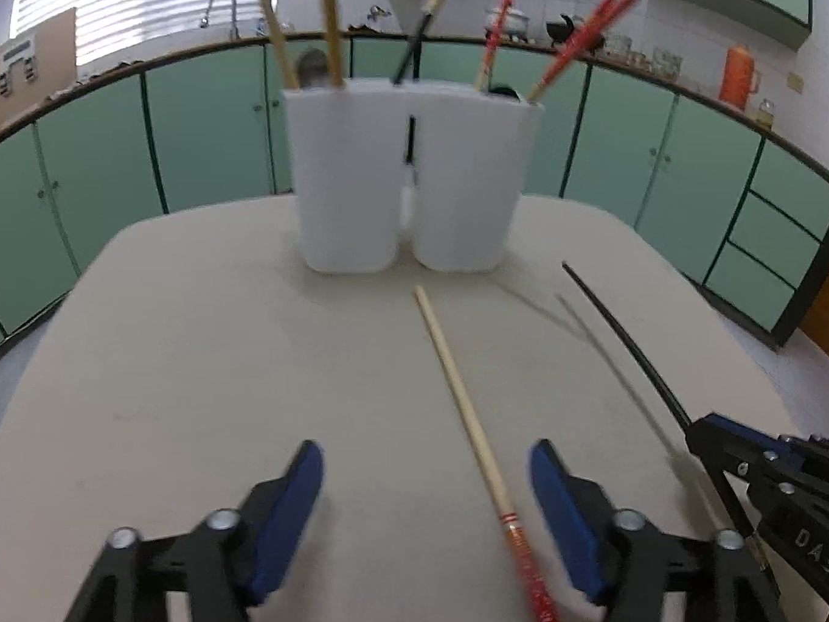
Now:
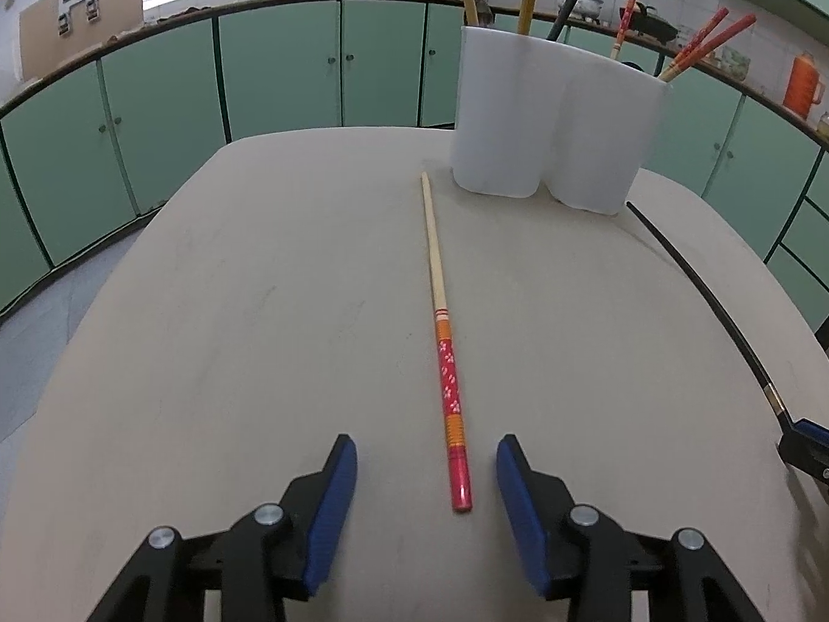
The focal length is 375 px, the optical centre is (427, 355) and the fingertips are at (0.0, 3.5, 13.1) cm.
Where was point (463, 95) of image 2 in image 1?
[296, 165]
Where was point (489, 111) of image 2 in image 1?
[324, 178]
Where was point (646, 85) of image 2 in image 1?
[505, 111]
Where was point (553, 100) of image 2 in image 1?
[393, 153]
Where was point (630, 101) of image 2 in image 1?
[487, 133]
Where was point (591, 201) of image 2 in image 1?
[461, 258]
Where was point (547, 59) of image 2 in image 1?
[377, 109]
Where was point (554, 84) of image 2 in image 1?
[392, 133]
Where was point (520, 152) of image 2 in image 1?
[367, 220]
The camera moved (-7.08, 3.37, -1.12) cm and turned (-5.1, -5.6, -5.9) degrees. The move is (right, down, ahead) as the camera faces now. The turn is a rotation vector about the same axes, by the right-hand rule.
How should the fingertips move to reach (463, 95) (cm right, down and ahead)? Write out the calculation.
In image 1: (296, 165)
Lens distortion: too large to triangulate
Depth by eye ≈ 20.3 cm
Right of the camera ≈ 2.4 cm
Down from the camera ≈ -17.1 cm
Offset = (right, down, depth) - fingertips = (2.4, -17.1, 20.3) - (0.0, 3.5, 13.1) = (2.4, -20.6, 7.2) cm
If I closed now, would that point be between the fingertips? no
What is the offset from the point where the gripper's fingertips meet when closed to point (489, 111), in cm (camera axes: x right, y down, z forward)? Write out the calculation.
In image 1: (324, 178)
Lens distortion: too large to triangulate
Depth by eye ≈ 20.2 cm
Right of the camera ≈ 4.0 cm
Down from the camera ≈ -15.7 cm
Offset = (right, down, depth) - fingertips = (4.0, -15.7, 20.2) - (0.0, 3.5, 13.1) = (4.0, -19.2, 7.1) cm
If I closed now, would that point be between the fingertips? no
